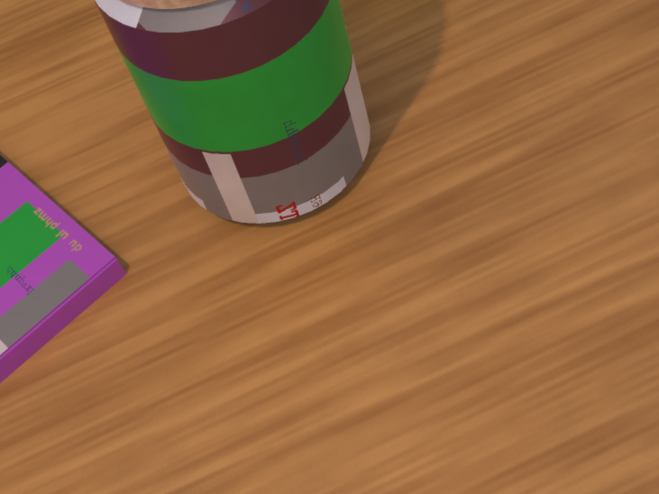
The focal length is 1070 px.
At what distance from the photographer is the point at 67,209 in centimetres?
45.7

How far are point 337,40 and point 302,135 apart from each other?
0.037 metres

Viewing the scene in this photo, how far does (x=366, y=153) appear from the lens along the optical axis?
43.4 centimetres

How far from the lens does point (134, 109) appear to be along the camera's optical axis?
0.484 m

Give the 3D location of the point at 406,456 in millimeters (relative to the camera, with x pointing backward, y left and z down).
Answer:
(-363, -26, 71)

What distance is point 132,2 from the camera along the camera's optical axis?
1.121 feet

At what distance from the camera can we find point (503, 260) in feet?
1.313

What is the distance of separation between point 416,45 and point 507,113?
0.058 m

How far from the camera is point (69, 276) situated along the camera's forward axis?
1.380 ft

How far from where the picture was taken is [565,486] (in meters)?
0.346

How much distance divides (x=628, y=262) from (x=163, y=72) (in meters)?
0.180

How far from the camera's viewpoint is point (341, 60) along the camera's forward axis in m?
0.390

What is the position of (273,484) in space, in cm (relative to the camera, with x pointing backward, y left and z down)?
(-36.6, 1.9, 8.2)

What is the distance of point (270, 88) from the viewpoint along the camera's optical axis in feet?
1.205

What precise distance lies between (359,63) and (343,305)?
126 millimetres

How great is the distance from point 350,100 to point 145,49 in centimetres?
8.7

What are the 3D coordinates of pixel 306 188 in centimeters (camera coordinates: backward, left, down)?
(-41.3, 0.9, -2.2)
